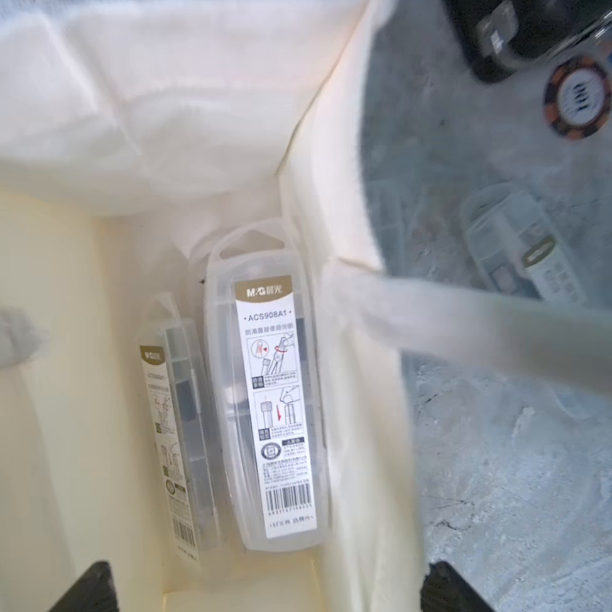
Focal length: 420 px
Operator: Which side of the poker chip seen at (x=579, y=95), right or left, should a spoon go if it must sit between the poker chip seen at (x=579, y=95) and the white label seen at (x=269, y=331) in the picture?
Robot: left
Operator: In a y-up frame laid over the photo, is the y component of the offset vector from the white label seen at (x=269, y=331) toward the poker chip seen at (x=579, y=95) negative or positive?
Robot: positive
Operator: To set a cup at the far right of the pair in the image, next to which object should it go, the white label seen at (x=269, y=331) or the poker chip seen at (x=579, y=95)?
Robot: the poker chip
